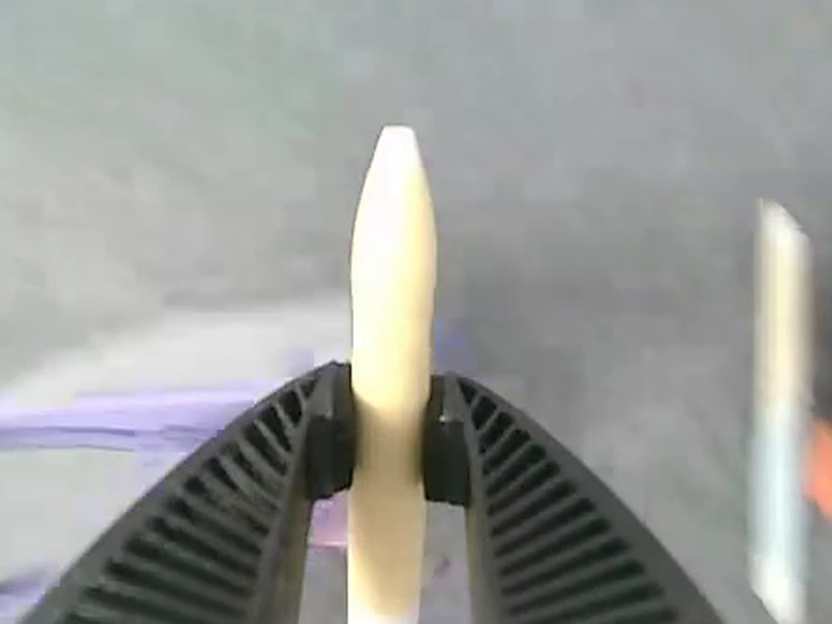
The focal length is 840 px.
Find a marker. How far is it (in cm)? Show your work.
Position in the image: (784, 256)
Opposite edges: (777, 621), (784, 210)
Apparent span = √((784 - 777)² + (621 - 210)²) = 411 px
Real span ≈ 16.2 cm
Distance = focal length × real span / apparent span = 840 × 16.2 / 411 = 33.1 cm
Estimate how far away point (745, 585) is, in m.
0.308
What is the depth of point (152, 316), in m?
0.397
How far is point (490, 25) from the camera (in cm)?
42.0
